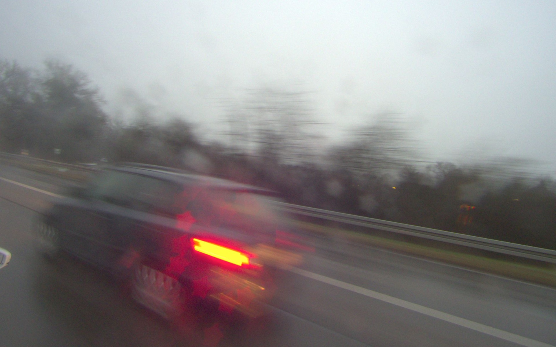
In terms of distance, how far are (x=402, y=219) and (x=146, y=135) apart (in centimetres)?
2433

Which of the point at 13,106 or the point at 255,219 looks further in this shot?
the point at 13,106

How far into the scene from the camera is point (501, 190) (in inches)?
672

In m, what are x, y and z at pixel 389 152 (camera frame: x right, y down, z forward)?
(8.51, -2.16, 21.96)

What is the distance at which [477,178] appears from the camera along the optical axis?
54.5ft

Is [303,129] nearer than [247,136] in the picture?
Yes

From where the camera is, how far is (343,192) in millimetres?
17900

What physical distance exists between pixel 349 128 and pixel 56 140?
2089 inches

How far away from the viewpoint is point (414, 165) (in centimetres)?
1791

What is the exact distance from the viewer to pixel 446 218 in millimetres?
15787

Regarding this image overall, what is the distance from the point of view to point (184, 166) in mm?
23956

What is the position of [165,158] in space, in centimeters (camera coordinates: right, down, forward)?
(-1012, -194, 2550)

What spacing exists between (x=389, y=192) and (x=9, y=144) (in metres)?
30.5

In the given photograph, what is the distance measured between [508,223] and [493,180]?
634cm

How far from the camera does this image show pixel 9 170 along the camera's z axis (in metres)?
24.3

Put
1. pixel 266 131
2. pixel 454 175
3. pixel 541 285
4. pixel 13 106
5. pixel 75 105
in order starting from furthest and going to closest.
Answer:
pixel 75 105
pixel 13 106
pixel 454 175
pixel 266 131
pixel 541 285

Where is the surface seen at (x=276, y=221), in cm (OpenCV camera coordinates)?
(-2, 32, 237)

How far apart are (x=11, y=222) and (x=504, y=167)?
21.3m

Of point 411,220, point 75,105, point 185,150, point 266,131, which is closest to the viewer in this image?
point 411,220

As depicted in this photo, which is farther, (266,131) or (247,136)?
(247,136)

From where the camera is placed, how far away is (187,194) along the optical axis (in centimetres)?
287

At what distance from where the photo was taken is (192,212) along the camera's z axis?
3.16 metres

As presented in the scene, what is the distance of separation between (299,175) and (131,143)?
2108 centimetres
